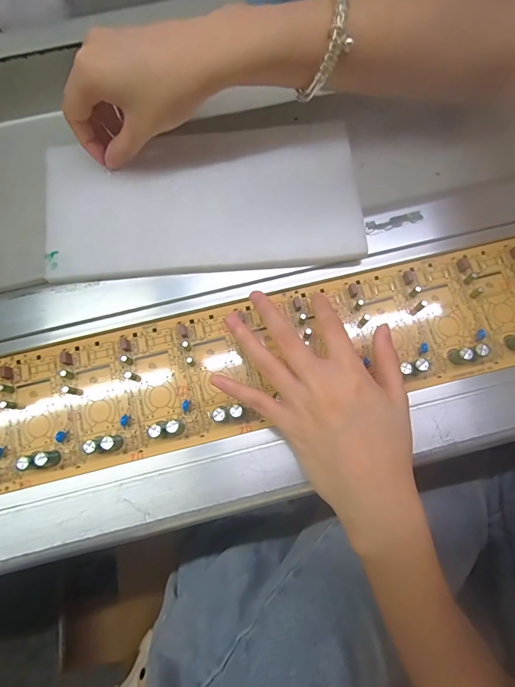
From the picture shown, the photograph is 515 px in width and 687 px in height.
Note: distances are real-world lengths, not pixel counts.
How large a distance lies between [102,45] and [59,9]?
178.3 centimetres

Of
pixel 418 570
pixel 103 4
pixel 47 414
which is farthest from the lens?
pixel 103 4

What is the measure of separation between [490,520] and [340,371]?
28.8cm

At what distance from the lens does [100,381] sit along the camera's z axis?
0.266 m

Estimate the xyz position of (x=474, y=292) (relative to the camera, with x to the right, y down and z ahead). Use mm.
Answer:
(164, -39, 274)

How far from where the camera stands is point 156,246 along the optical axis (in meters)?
0.267

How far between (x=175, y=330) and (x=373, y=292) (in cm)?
15.4

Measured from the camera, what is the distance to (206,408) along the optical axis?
0.261 meters

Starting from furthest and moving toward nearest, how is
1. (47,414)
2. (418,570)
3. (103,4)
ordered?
(103,4)
(47,414)
(418,570)

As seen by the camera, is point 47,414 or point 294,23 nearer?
point 294,23

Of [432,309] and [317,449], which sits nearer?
[317,449]

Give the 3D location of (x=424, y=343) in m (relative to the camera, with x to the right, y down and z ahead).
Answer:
(0.122, 0.000, 0.266)

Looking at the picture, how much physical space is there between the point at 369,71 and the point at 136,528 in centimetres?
33.2

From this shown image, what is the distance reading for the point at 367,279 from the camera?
0.283m

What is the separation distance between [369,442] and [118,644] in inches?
31.08

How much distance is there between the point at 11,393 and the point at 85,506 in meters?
0.101

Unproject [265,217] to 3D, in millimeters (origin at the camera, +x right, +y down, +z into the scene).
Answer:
(6, -95, 274)

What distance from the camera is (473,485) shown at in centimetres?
36.9

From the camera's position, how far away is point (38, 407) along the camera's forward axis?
0.262m

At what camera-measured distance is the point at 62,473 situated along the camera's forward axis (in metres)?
0.250

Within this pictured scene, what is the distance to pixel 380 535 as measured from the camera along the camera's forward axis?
204mm

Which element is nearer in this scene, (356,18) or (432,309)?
(356,18)

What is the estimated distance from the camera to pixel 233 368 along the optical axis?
267 millimetres
